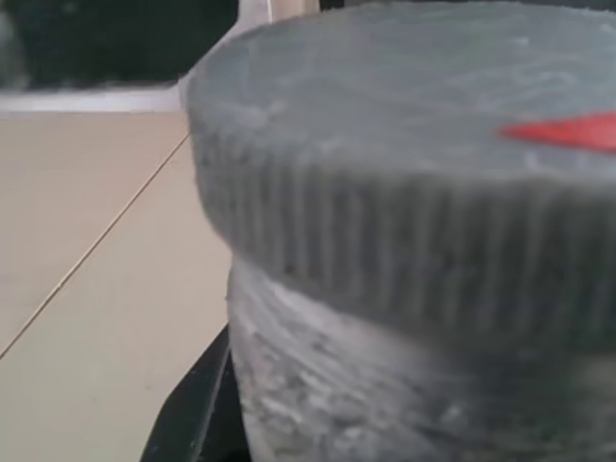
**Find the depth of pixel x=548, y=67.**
6.4 centimeters from the camera.

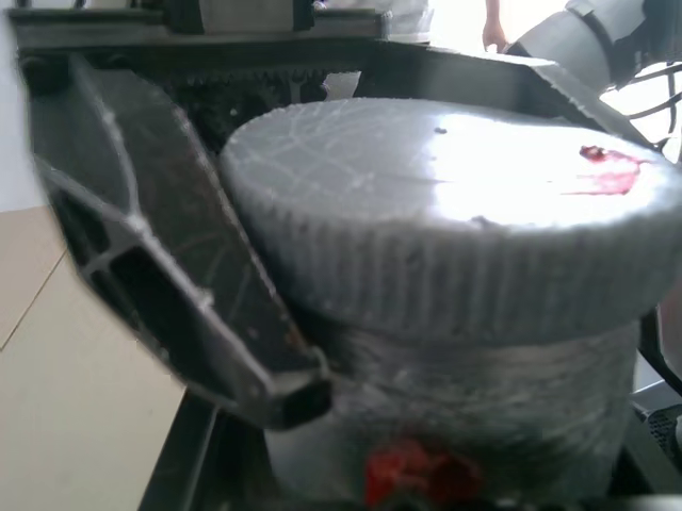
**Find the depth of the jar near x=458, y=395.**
5.4 centimeters from the camera.

